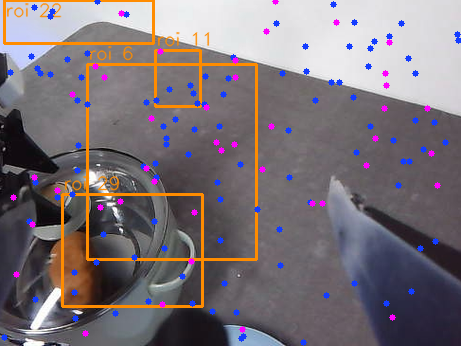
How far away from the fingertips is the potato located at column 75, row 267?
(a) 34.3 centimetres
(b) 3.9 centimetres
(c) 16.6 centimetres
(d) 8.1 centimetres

(a)

